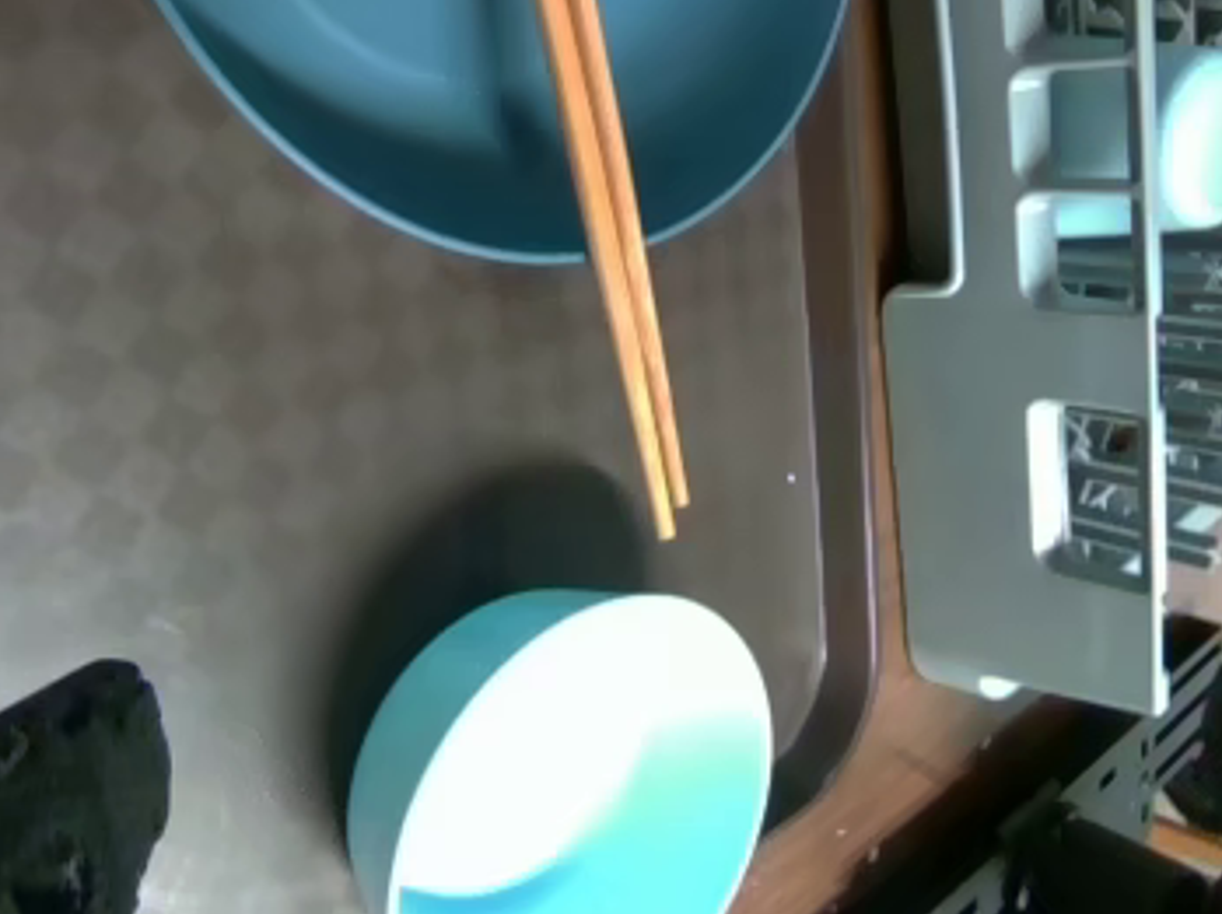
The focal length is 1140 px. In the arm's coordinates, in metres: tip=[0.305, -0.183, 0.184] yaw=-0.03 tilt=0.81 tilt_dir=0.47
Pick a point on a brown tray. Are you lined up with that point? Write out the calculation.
Brown tray: at (120, 414)
Spot straight below the gripper: (50, 403)
Offset right in the picture ≈ 0.014 m
Offset up in the picture ≈ -0.005 m
Picture right, in the arm's axes = (cos(yaw), sin(yaw)) = (cos(-0.03), sin(-0.03)) = (1.000, -0.030)
Picture up, in the arm's axes = (-sin(yaw), cos(yaw)) = (0.030, 1.000)
Move = offset right × picture right + offset up × picture up = 0.014 × (1.000, -0.030) + (-0.005) × (0.030, 1.000) = (0.014, -0.005) m
Goal = tip + move = (0.305, -0.183) + (0.014, -0.005) = (0.319, -0.188) m
Distance to move = √(0.014² + (-0.005)²) = 0.015 m
Lined up (within 0.02 m)? 0.015 < 0.02, so yes
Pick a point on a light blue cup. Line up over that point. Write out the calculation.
Light blue cup: at (565, 761)
Spot straight below the gripper: (50, 403)
Offset right in the picture ≈ 0.132 m
Offset up in the picture ≈ -0.121 m
Picture right, in the arm's axes = (cos(yaw), sin(yaw)) = (cos(-0.03), sin(-0.03)) = (1.000, -0.030)
Picture up, in the arm's axes = (-sin(yaw), cos(yaw)) = (0.030, 1.000)
Move = offset right × picture right + offset up × picture up = 0.132 × (1.000, -0.030) + (-0.121) × (0.030, 1.000) = (0.128, -0.125) m
Goal = tip + move = (0.305, -0.183) + (0.128, -0.125) = (0.433, -0.308) m
Distance to move = √(0.128² + (-0.125)²) = 0.179 m
Already lined up (within 0.02 m)? 0.179 ≥ 0.02, so no
